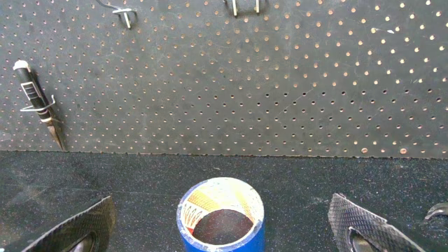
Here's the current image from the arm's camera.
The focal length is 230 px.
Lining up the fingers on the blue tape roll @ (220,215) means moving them 0.5 centimetres left and 15.5 centimetres down.
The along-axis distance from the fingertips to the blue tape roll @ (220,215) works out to 12.5 centimetres.
